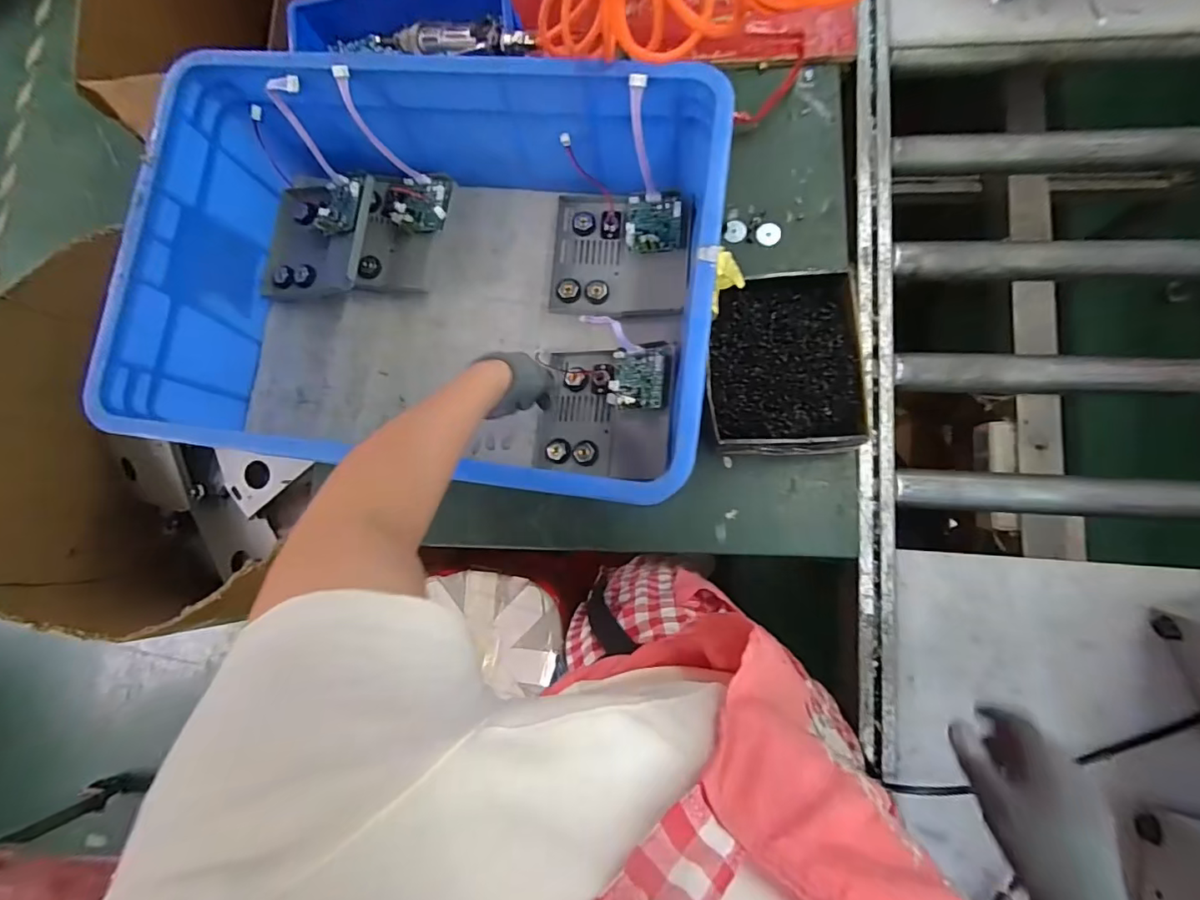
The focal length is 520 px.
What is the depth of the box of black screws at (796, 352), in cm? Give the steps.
Endpoints: (787, 276), (787, 453)
Real span ≈ 21.4 cm
Span in the image = 453 − 276 = 177 px
Depth = focal length × real span / span in the image = 520 × 21.4 / 177 = 62.9 cm
